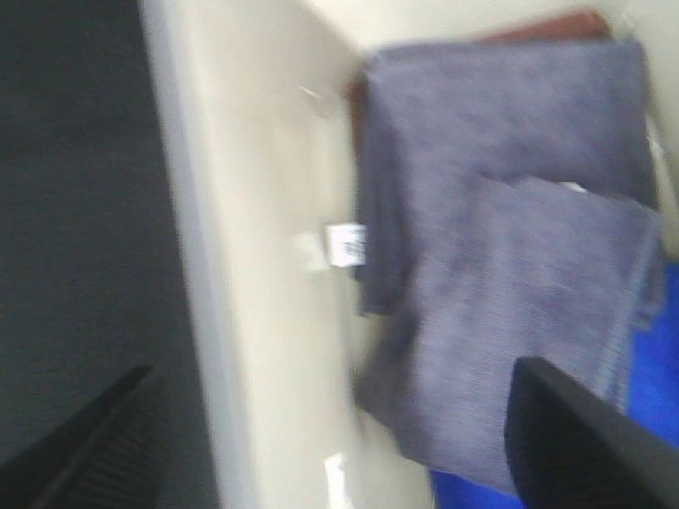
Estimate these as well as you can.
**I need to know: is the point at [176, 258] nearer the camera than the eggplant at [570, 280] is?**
not in this picture

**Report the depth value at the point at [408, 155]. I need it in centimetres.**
about 39.3 cm

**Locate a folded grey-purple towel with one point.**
[515, 283]

